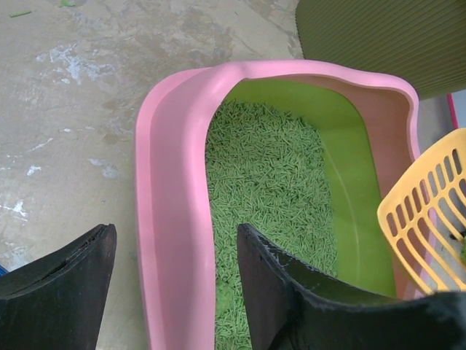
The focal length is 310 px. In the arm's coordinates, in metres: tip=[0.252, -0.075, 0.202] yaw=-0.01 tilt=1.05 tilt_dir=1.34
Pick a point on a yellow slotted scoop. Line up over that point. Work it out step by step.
Yellow slotted scoop: at (426, 200)
Spot straight below the gripper: (131, 232)
Error right in the picture ≈ 0.176 m
Error up in the picture ≈ 0.022 m
Picture right, in the arm's axes = (cos(yaw), sin(yaw)) = (cos(-0.01), sin(-0.01)) = (1.000, -0.010)
Picture up, in the arm's axes = (-sin(yaw), cos(yaw)) = (0.010, 1.000)
Move = error right × picture right + error up × picture up = 0.176 × (1.000, -0.010) + 0.022 × (0.010, 1.000) = (0.176, 0.020) m
Goal = tip + move = (0.252, -0.075) + (0.176, 0.020) = (0.428, -0.055) m
Length of the move = √(0.176² + 0.020²) = 0.177 m
Lined up before the move (within 0.02 m)? 0.177 ≥ 0.02, so no
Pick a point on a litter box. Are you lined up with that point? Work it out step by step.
Litter box: at (360, 105)
Spot straight below the gripper: (131, 232)
Error right in the picture ≈ 0.243 m
Error up in the picture ≈ 0.139 m
Picture right, in the arm's axes = (cos(yaw), sin(yaw)) = (cos(-0.01), sin(-0.01)) = (1.000, -0.010)
Picture up, in the arm's axes = (-sin(yaw), cos(yaw)) = (0.010, 1.000)
Move = error right × picture right + error up × picture up = 0.243 × (1.000, -0.010) + 0.139 × (0.010, 1.000) = (0.244, 0.137) m
Goal = tip + move = (0.252, -0.075) + (0.244, 0.137) = (0.496, 0.062) m
Length of the move = √(0.244² + 0.137²) = 0.280 m
Lined up (within 0.02 m)? 0.280 ≥ 0.02, so no
